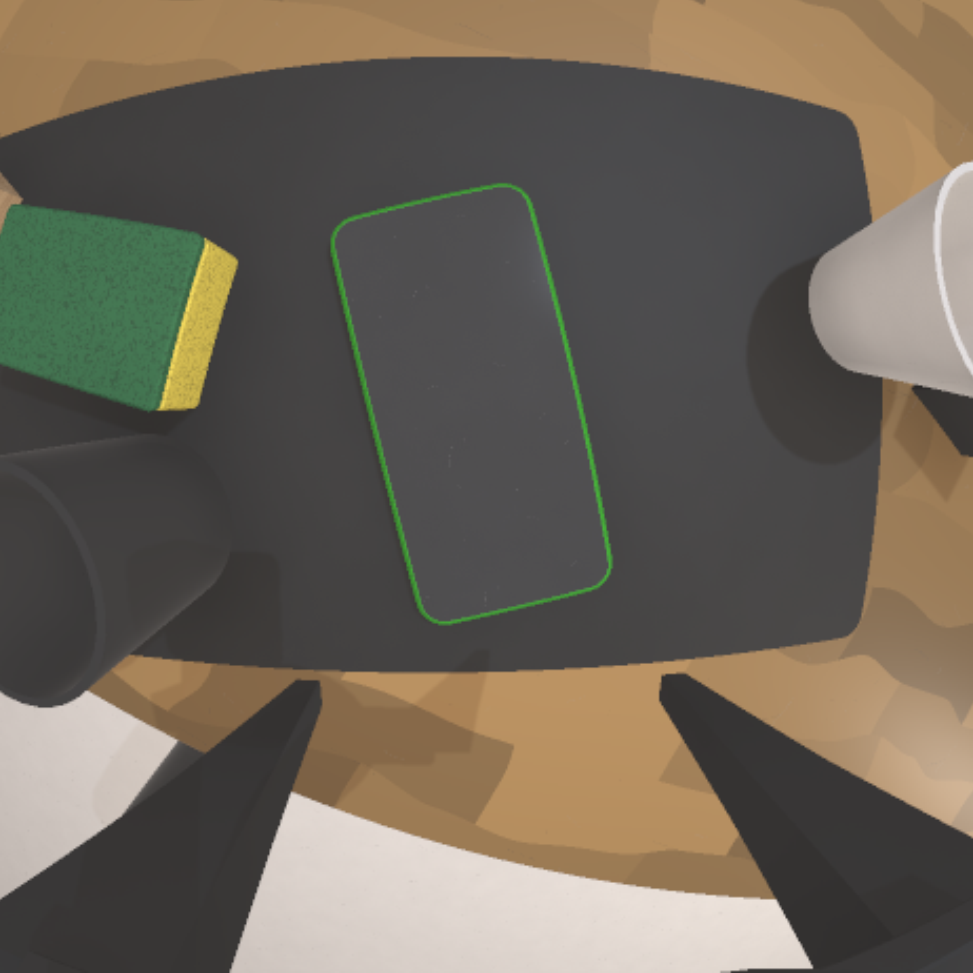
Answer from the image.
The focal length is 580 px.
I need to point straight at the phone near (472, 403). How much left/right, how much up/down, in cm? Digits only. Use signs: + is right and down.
-0.1, -6.1
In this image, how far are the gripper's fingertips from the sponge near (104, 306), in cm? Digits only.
17.7
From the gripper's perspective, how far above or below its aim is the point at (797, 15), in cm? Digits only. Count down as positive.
-26.7
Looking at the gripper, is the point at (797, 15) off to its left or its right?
right
